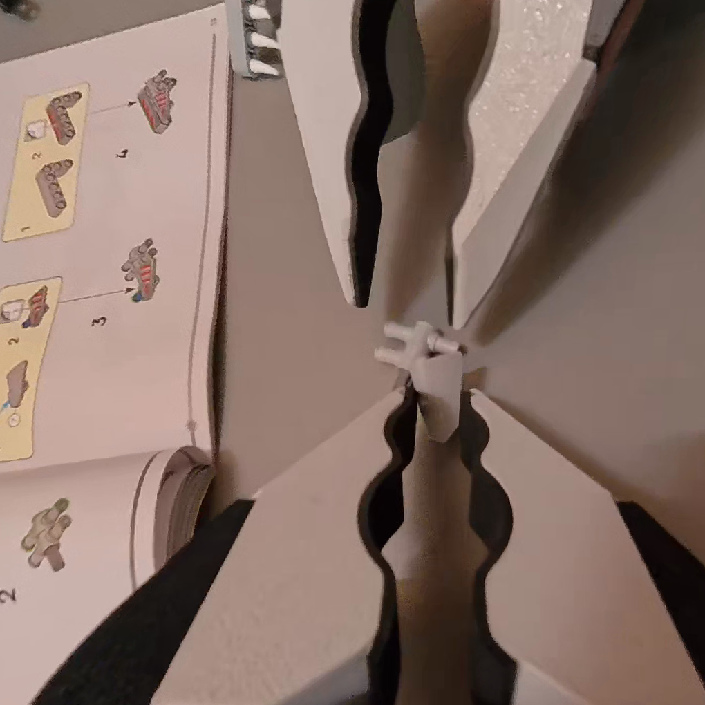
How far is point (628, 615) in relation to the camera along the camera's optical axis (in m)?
0.07

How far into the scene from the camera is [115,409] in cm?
19.4

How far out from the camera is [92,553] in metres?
0.15

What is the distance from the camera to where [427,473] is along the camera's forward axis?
0.16 m

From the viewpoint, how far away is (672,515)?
0.13 metres

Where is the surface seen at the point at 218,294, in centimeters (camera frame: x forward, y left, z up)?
(20.4, 4.3, 1.6)

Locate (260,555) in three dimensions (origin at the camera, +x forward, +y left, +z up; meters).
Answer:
(0.084, 0.014, -0.032)

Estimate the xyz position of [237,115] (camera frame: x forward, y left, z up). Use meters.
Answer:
(0.242, 0.040, 0.085)

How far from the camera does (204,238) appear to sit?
0.22 m

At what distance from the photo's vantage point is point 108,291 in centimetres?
22.0

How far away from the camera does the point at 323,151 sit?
150 millimetres

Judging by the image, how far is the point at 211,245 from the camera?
0.21 m
